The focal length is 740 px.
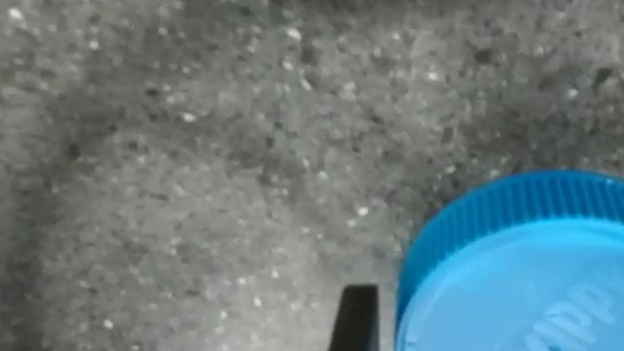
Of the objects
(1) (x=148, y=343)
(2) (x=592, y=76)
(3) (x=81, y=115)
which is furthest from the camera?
(1) (x=148, y=343)

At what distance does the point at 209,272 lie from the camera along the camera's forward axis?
178 mm

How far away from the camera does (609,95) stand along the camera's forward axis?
0.14 metres

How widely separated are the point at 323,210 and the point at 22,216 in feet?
0.22

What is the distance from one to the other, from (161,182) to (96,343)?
2.17 inches

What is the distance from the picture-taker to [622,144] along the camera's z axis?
0.477ft

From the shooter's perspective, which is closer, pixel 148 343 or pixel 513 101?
pixel 513 101

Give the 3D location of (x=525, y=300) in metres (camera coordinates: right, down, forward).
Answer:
(0.042, 0.024, 0.140)

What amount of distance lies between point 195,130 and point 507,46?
0.07 meters

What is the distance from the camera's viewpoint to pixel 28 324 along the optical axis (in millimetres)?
195

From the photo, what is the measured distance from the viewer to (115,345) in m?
0.20

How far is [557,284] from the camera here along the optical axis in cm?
13.8

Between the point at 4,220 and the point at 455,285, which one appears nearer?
the point at 455,285

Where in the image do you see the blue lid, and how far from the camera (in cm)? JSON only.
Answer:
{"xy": [559, 332], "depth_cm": 14.3}

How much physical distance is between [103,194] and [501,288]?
0.09 m

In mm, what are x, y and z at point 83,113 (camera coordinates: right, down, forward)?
(-45, -12, 161)

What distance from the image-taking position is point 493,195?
0.14 m

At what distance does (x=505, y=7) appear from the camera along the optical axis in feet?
0.45
